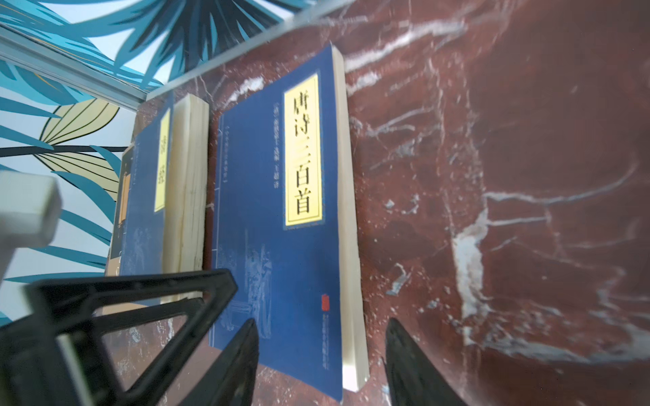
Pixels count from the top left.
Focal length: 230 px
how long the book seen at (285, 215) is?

7.5 inches

